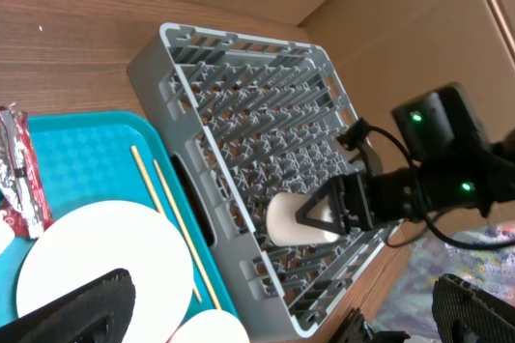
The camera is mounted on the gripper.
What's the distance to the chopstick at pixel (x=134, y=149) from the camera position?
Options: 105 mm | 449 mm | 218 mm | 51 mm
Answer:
449 mm
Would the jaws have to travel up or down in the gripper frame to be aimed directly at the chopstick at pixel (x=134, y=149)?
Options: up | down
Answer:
down
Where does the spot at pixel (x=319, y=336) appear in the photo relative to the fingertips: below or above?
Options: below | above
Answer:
below
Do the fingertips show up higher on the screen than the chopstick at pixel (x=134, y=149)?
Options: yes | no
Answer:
no
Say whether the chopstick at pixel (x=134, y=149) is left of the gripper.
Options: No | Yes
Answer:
Yes
